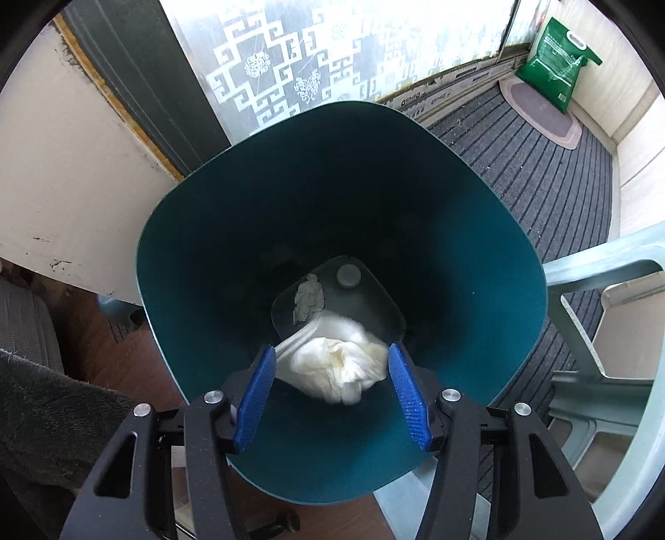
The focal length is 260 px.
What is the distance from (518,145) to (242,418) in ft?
2.62

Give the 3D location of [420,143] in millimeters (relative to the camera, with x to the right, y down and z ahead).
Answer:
(65, -101, 161)

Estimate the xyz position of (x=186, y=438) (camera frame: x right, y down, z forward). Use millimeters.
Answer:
(-41, 44, 53)

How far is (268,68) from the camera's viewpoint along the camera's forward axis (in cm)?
18.3

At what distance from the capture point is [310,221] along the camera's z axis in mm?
292

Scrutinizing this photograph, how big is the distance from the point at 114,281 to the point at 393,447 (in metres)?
0.27

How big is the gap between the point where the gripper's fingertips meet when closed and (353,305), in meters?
0.27

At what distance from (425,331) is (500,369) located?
0.655 ft

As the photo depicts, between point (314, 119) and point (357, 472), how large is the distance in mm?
238

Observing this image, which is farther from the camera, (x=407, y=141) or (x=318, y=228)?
(x=318, y=228)

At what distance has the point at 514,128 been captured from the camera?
50.4 cm

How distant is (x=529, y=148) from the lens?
48.5 cm

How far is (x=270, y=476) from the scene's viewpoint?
10.5cm

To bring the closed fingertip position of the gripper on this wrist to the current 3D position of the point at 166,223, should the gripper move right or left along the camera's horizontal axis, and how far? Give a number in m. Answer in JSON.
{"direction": "left", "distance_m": 0.119}

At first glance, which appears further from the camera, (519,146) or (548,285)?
(519,146)

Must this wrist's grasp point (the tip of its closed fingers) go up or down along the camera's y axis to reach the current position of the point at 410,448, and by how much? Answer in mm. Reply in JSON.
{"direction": "down", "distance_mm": 60}

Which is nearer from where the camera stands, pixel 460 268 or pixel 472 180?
pixel 472 180

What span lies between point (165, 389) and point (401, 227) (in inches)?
27.64

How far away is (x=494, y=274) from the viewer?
0.547ft

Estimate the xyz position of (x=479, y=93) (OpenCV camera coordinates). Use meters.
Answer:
(0.460, -0.584, 0.535)

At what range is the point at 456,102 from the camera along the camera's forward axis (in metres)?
0.50

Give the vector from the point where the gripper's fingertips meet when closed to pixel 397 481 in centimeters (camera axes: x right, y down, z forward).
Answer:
(4.6, 10.6, 0.6)

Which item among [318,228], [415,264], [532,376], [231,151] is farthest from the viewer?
[532,376]

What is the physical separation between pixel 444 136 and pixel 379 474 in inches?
25.01

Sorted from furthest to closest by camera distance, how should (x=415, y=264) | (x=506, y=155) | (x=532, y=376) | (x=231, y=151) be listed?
(x=506, y=155) > (x=532, y=376) > (x=415, y=264) > (x=231, y=151)

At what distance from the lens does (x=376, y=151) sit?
0.638 feet

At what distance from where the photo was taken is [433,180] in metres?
0.18
